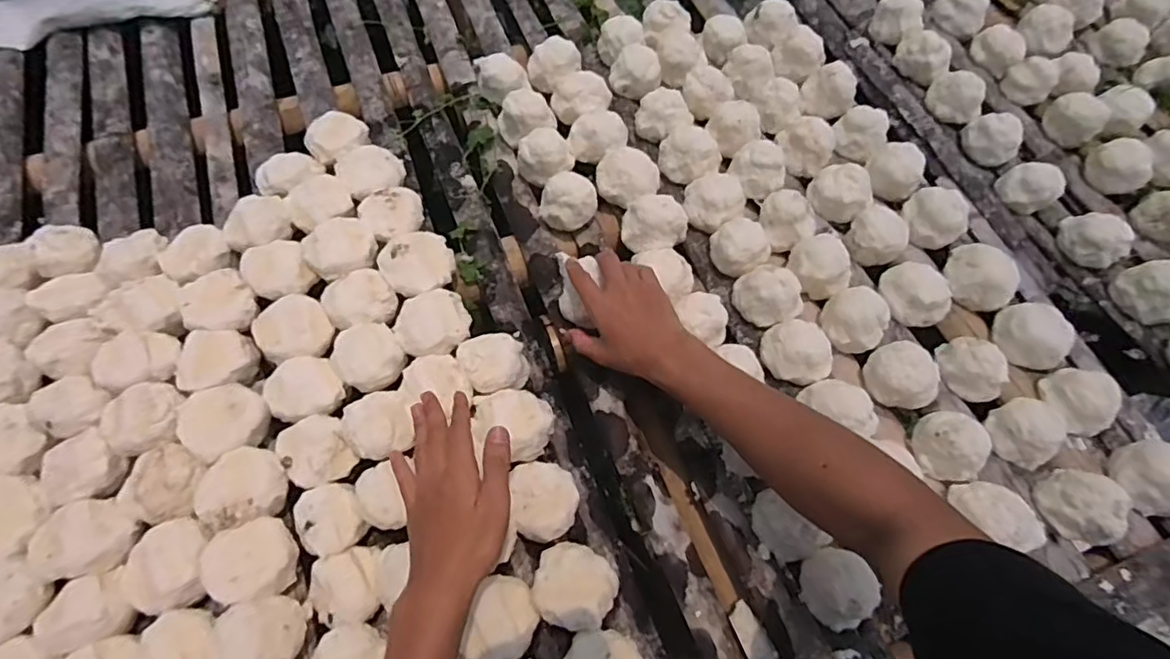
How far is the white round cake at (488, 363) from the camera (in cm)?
64.6
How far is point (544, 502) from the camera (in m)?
0.569
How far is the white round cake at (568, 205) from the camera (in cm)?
74.1
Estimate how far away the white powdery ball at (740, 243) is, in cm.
71.6
